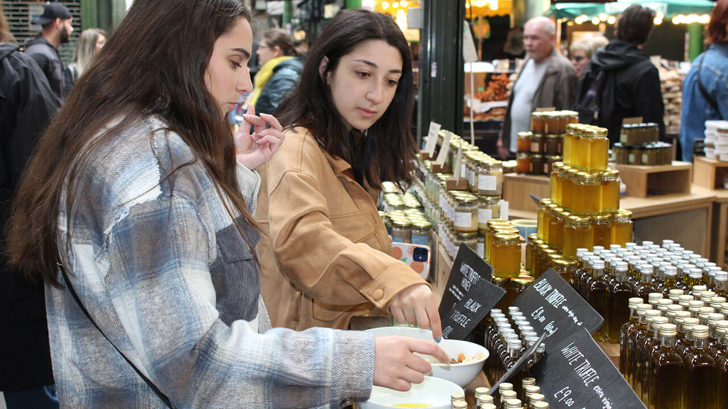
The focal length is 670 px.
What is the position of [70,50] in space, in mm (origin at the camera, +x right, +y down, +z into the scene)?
(-3235, -1694, 7363)

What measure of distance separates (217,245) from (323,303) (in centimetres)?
114

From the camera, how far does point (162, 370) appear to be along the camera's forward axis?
1060 mm

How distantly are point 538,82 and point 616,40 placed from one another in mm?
785

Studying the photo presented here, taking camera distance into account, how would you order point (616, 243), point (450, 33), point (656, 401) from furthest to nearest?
point (450, 33) → point (616, 243) → point (656, 401)

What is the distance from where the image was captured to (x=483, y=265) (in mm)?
2035

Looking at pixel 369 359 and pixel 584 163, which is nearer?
pixel 369 359

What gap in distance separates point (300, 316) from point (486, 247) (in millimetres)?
834

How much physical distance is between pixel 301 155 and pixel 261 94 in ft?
15.2

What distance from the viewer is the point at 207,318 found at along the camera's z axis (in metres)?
1.07

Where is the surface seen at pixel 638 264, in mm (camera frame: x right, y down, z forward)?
(808, 178, 1970)

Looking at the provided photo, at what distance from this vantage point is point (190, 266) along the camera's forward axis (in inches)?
42.4

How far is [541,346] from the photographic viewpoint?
1618 mm

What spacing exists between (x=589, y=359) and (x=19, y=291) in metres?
1.87

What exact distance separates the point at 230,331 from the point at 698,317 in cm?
111

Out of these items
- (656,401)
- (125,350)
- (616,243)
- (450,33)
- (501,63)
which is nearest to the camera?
(125,350)

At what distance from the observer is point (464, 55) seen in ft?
14.0

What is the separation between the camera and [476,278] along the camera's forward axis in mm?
2041

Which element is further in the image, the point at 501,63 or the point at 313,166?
the point at 501,63

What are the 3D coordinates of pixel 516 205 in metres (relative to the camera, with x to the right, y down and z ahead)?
(0.98, 0.01, 4.31)

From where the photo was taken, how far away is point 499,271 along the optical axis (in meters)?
2.29

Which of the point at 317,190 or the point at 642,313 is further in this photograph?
the point at 317,190

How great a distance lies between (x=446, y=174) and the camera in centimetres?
329
